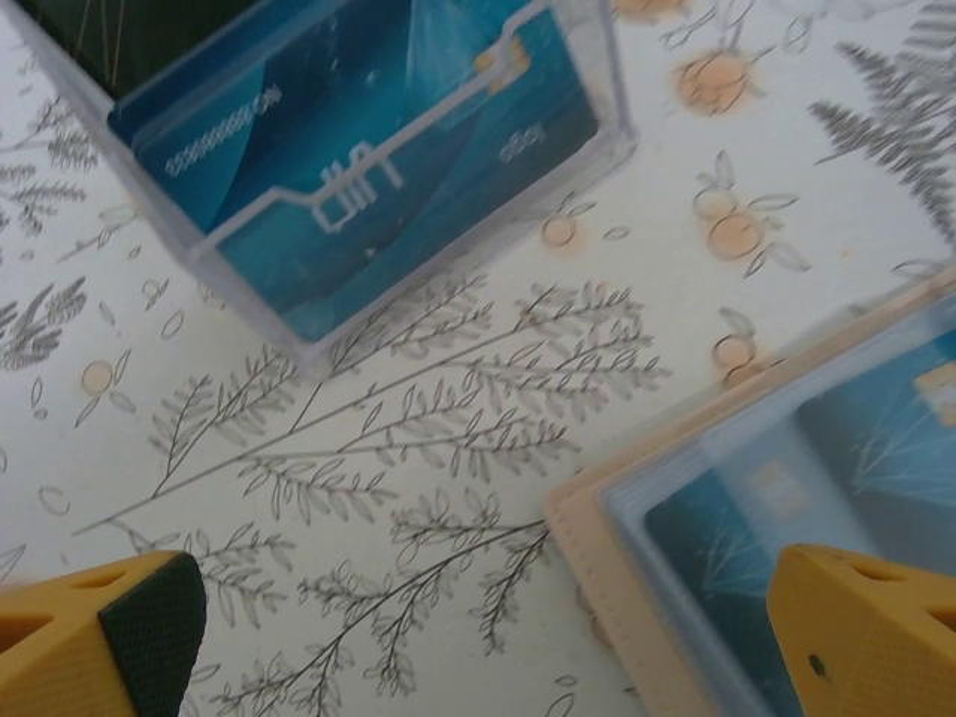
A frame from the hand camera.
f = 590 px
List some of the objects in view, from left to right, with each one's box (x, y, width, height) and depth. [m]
clear plastic card holder: [0, 0, 636, 375]; 0.128 m
blue plastic card: [111, 0, 487, 342]; 0.126 m
blue plastic card: [603, 296, 353, 421]; 0.119 m

